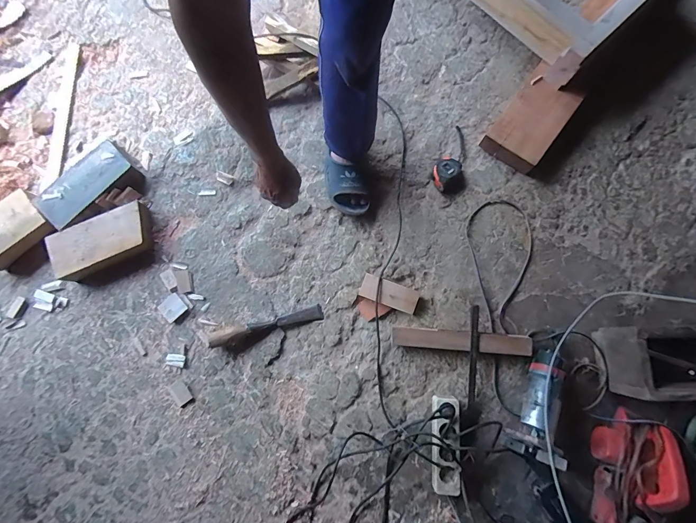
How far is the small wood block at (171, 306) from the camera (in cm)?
87.2
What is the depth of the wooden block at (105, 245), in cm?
88.2
